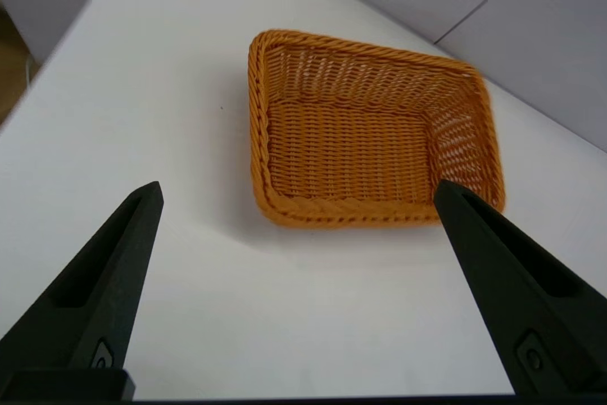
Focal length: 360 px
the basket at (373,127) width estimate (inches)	7.8
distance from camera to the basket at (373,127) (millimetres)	472
